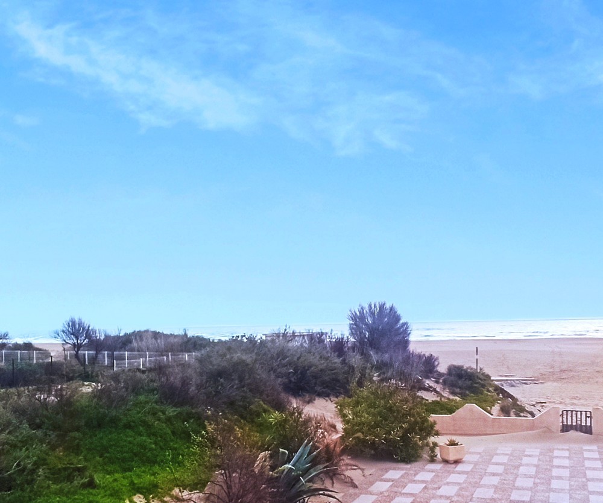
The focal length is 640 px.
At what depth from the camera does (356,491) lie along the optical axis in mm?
11406

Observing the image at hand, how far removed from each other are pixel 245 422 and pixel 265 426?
482 mm

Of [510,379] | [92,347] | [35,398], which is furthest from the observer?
[510,379]

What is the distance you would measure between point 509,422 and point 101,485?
12.1 metres

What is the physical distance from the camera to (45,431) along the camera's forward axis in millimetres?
10016

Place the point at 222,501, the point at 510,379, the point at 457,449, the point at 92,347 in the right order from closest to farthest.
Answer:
the point at 222,501, the point at 457,449, the point at 92,347, the point at 510,379

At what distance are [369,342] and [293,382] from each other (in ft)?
28.2

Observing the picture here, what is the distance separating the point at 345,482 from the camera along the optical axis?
1172 cm

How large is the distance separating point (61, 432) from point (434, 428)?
8.58m

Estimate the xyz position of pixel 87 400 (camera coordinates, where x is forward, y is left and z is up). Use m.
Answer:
(11.37, 3.82, -2.66)

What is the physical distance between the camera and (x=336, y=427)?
16.0 metres

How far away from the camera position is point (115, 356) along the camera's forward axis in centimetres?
2450

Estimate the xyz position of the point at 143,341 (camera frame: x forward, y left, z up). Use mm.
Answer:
(29016, 7185, -4094)

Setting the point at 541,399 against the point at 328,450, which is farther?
the point at 541,399

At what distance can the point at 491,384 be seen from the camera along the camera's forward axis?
1117 inches

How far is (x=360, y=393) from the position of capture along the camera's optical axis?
49.8ft

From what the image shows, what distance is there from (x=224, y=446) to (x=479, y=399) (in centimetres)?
1748

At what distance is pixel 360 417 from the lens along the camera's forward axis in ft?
47.4

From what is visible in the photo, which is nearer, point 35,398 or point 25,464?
point 25,464

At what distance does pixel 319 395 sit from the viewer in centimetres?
2008

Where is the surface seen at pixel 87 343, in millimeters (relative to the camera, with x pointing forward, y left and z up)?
(28859, 9715, -4154)

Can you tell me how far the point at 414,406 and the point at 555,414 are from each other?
4764 mm

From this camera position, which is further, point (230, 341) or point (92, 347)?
point (92, 347)
